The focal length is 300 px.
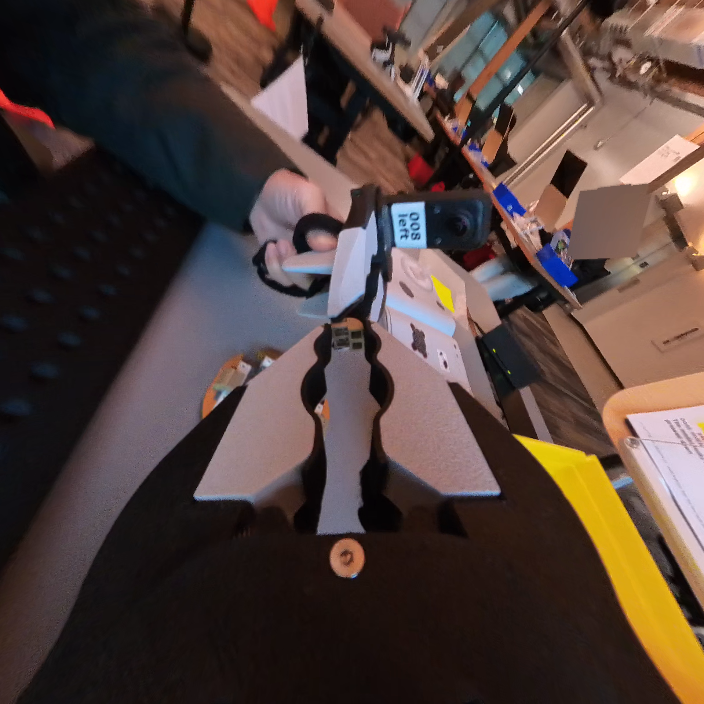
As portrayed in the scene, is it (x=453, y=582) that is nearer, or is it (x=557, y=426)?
(x=453, y=582)

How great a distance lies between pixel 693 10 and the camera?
3.09m

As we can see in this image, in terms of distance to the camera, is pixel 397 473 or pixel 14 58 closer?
pixel 397 473

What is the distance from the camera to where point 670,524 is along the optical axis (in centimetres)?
30.1

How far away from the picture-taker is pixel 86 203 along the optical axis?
215mm

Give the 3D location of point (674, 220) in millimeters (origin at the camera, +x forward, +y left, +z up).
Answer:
(4982, -5441, 2234)

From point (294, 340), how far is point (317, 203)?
129 mm

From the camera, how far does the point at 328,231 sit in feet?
0.65

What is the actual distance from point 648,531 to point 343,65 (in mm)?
4335

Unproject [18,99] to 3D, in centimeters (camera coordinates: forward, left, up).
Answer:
(24.5, 27.7, 21.0)

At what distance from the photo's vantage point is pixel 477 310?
2.321 feet

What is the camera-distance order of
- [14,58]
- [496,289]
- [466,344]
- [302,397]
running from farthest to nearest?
1. [496,289]
2. [466,344]
3. [14,58]
4. [302,397]

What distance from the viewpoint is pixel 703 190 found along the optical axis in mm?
4555

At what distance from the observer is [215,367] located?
23.2cm

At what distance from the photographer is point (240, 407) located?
0.09 m

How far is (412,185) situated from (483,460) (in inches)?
179.38

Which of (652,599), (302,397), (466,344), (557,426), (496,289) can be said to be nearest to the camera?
(302,397)

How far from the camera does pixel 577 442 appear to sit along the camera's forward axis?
285.6 centimetres

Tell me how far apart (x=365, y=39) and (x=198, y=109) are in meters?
2.24

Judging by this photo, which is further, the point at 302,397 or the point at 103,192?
the point at 103,192

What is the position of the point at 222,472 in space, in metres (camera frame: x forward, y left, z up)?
(0.068, 0.030, -0.028)

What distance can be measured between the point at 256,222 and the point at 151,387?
169 millimetres

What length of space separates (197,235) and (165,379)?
156mm
